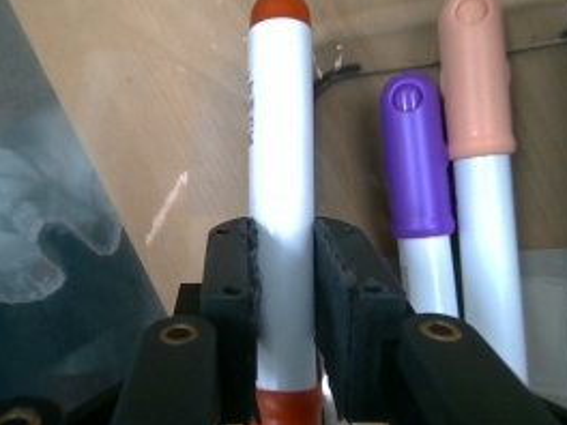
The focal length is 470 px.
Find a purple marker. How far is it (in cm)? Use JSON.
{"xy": [424, 226], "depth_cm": 12.9}
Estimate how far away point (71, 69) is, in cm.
19.0
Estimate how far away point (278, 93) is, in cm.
10.4
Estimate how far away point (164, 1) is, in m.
0.175
